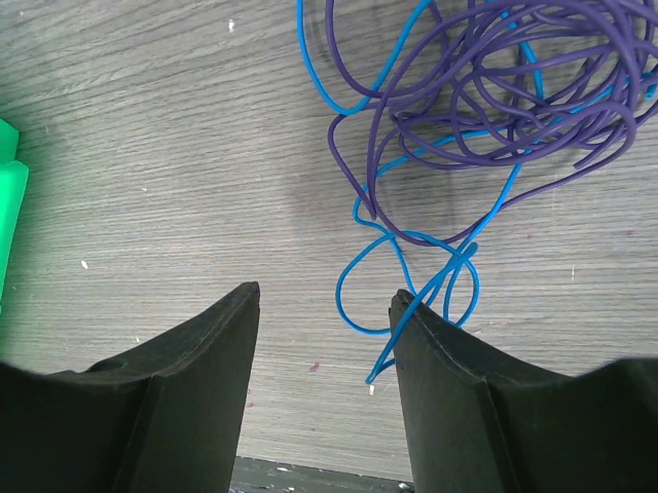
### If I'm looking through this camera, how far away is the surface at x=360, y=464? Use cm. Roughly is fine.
28 centimeters

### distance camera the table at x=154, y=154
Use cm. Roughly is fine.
18 centimeters

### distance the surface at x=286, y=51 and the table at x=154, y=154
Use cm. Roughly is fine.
8 centimeters

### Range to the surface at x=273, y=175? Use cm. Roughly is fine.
17 centimeters

